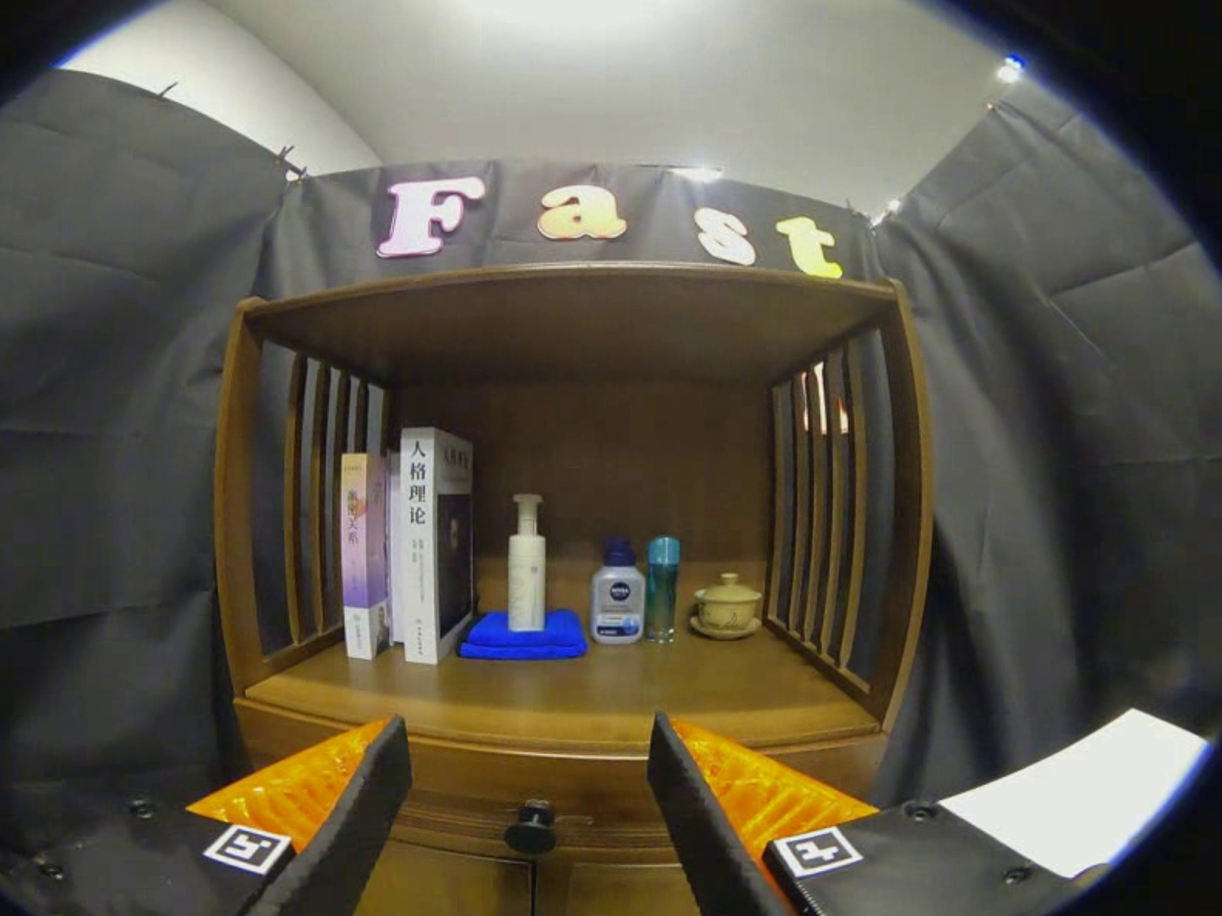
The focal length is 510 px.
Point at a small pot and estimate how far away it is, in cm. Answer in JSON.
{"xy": [726, 603], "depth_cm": 55.7}
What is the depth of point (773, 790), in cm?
8.9
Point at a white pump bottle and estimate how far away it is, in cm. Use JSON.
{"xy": [527, 546], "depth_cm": 58.0}
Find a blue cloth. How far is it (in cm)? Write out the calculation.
Pixel: (555, 641)
Edge pixels: (465, 638), (583, 632)
Size in pixels = sqrt((583 - 465)**2 + (638 - 632)**2) = 118 px
Real size ~ 12.7 cm
Depth = focal length * real size / size in pixels = 510 * 12.7 / 118 = 54.9 cm
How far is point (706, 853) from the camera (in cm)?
7.6
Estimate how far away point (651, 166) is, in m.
1.054
